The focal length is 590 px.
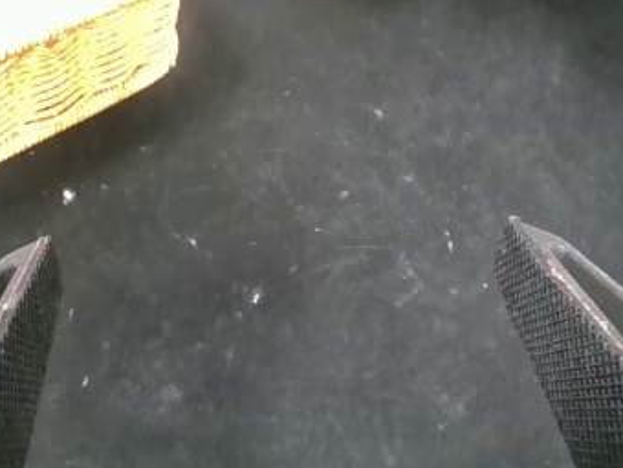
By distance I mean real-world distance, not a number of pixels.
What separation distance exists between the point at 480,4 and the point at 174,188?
222 mm

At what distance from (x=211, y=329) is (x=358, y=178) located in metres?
0.105

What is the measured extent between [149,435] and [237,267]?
0.260ft

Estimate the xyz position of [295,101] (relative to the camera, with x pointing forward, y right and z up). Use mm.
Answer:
(300, -9, 65)

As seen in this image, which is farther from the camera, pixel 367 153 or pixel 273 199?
pixel 367 153

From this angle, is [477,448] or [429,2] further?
[429,2]

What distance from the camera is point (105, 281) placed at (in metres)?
0.233

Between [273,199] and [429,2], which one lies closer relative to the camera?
[273,199]

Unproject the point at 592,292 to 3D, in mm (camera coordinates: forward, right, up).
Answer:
(104, 46, -10)

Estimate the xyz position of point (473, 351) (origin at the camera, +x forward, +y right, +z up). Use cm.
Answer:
(27.3, 7.1, -5.3)

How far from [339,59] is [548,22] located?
0.466 feet

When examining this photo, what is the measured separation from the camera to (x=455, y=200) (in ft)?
0.998

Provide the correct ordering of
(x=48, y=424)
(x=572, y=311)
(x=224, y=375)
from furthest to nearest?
1. (x=224, y=375)
2. (x=48, y=424)
3. (x=572, y=311)

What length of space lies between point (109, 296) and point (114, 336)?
1.7cm

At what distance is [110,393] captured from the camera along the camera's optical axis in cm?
21.6

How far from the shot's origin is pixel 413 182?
11.87 inches

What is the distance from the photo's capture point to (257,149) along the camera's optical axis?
282mm

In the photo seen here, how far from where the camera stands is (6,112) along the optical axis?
0.219m

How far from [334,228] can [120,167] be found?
3.96 inches

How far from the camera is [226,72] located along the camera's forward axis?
0.295 metres

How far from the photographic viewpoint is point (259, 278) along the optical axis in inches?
10.05

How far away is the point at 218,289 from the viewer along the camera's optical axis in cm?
24.7

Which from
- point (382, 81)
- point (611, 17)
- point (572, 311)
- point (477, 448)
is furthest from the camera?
point (611, 17)
